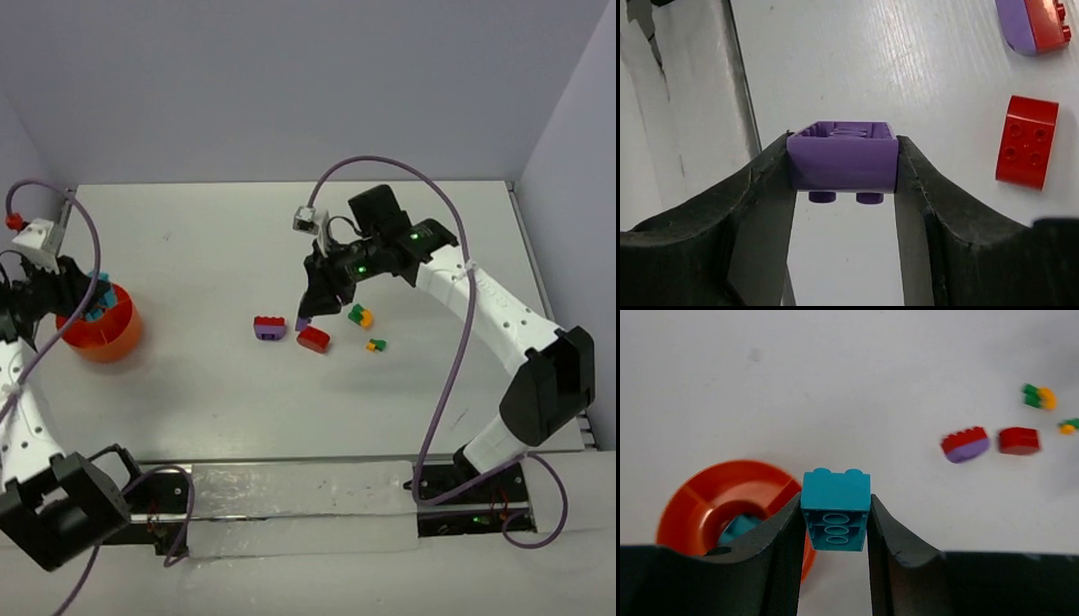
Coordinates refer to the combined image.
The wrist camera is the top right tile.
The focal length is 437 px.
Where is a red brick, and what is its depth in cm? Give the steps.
Pixel: (1027, 140)
Endpoints: (1018, 185), (1035, 100)
Span in pixels = √((1035 - 1018)² + (185 - 100)²) = 87 px
Actual span ≈ 5.9 cm
Depth = focal length × actual span / span in pixels = 437 × 5.9 / 87 = 29.6 cm
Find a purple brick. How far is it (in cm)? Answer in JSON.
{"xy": [843, 153], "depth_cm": 12.4}
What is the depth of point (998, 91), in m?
0.33
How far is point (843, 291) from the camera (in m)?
0.38
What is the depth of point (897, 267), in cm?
36.0
